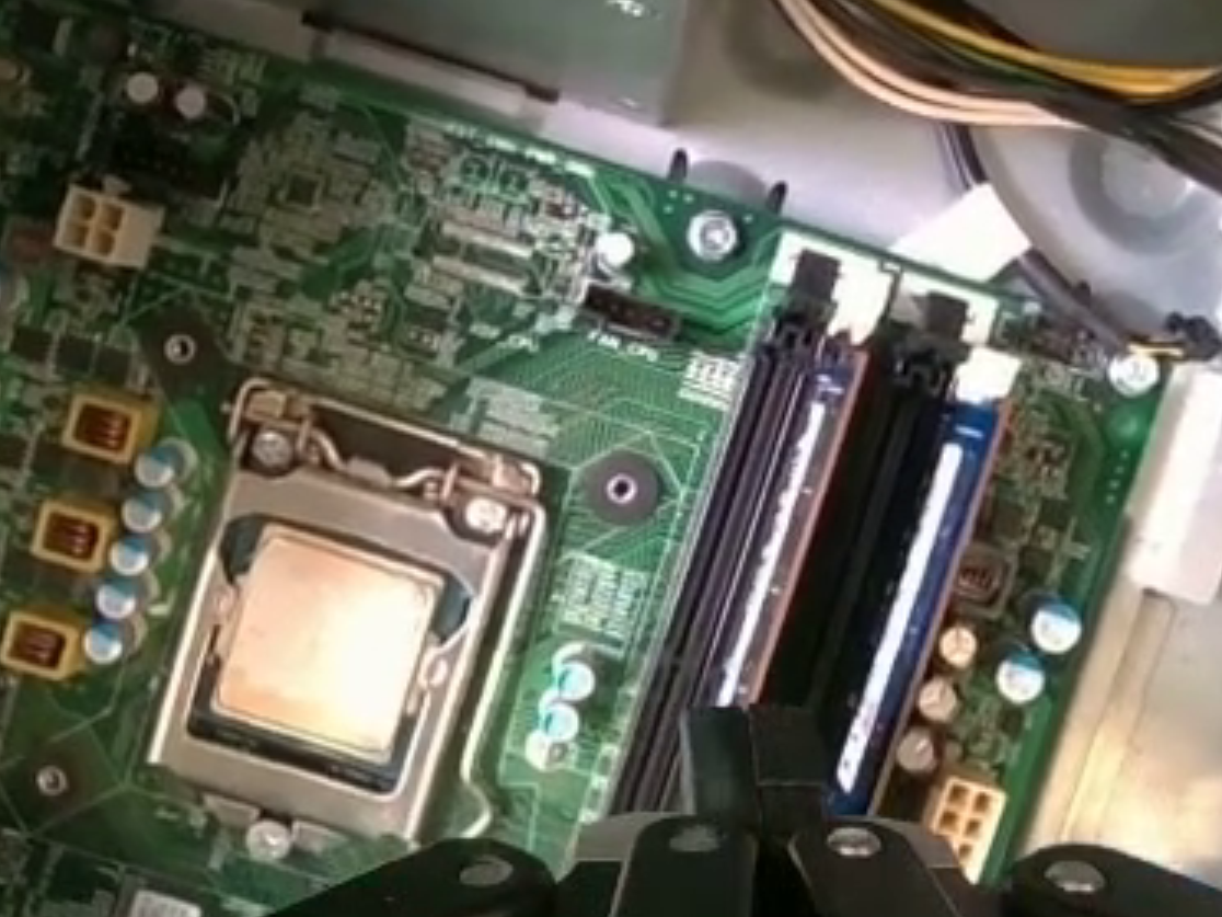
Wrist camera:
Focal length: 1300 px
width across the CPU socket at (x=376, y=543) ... 5 centimeters
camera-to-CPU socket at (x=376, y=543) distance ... 21 centimeters
